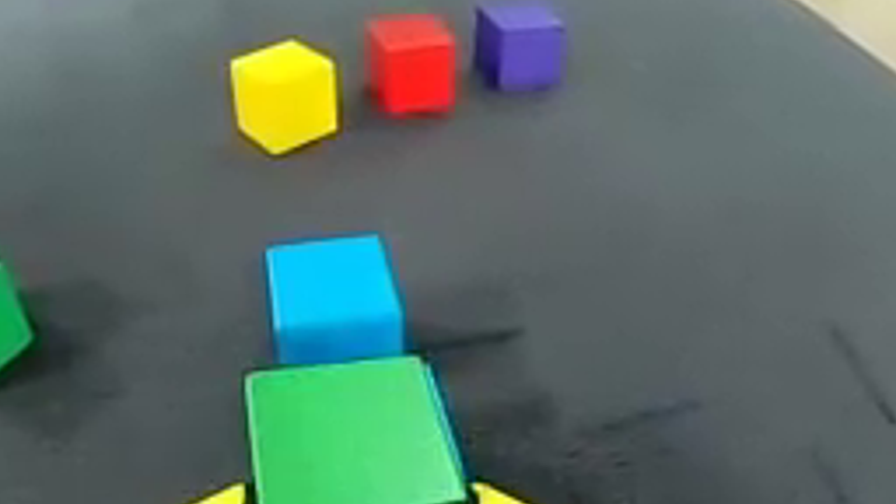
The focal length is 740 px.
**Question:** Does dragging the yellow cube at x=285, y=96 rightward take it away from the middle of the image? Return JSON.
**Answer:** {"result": "no"}

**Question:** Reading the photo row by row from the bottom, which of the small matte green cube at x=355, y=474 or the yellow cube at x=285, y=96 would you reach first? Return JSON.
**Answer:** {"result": "the small matte green cube"}

